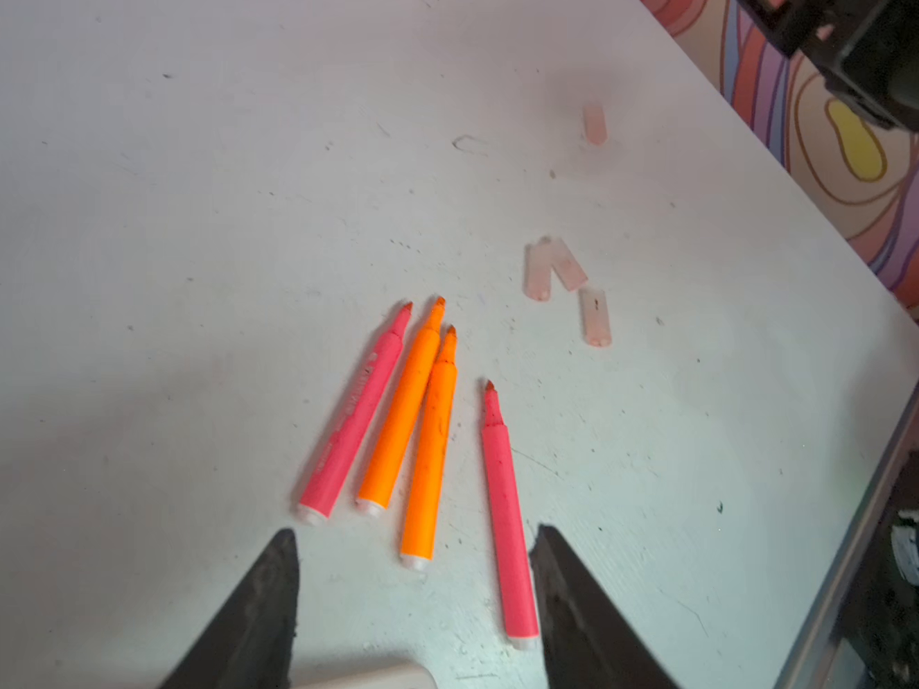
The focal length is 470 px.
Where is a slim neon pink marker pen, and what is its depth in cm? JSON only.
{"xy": [377, 370], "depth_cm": 25.1}
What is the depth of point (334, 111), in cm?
33.4
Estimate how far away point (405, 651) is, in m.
0.21
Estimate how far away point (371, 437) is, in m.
0.25
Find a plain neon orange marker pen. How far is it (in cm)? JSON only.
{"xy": [427, 477], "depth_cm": 23.7}
